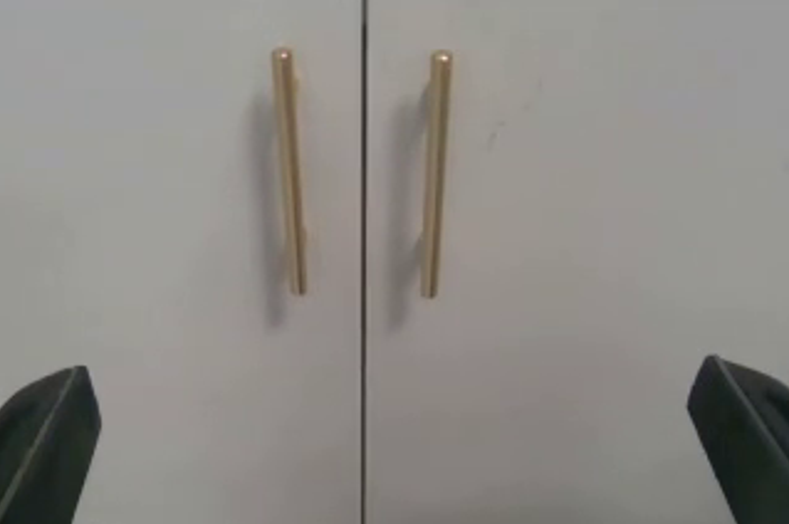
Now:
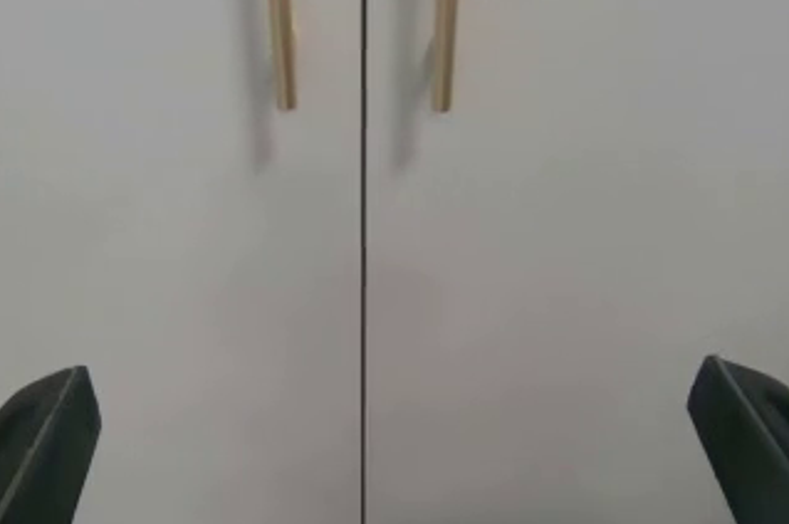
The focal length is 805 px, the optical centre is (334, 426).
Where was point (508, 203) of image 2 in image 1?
[488, 354]
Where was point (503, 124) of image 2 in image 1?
[483, 296]
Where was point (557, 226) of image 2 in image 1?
[532, 371]
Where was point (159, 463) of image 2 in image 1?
out of view
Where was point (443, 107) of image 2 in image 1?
[431, 294]
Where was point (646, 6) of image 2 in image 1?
[603, 211]
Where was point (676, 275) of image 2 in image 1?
[636, 408]
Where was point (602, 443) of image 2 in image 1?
out of view
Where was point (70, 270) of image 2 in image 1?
[107, 402]
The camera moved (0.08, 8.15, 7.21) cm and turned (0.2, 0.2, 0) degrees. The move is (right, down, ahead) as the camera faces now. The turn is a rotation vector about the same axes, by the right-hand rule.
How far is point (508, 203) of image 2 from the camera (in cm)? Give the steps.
Match in image 1: (488, 354)
Lens distortion: small
Without the rotation = (488, 354) rotated by (-0.2, -0.2, 0) degrees = (485, 357)
Shift in y = 357 − 203 = 154 px
Pixels from centre = 357 − 426 = -69 px
Depth = (focal length × move down − pixels from centre × move ahead) / shift = (805 × 8.15 − (-69) × 7.21) / 154 = (6560.75 − (-497.49)) / 154 = 7058.24 / 154 = 45.8 cm
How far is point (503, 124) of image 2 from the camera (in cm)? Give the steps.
Match in image 1: (483, 296)
Lens distortion: small
Without the rotation = (483, 296) rotated by (-0.2, -0.2, 0) degrees = (480, 299)
Shift in y = 299 − 124 = 175 px
Pixels from centre = 299 − 426 = -127 px
Depth = (focal length × move down − pixels from centre × move ahead) / shift = (805 × 8.15 − (-127) × 7.21) / 175 = (6560.75 − (-915.67)) / 175 = 7476.42 / 175 = 42.7 cm
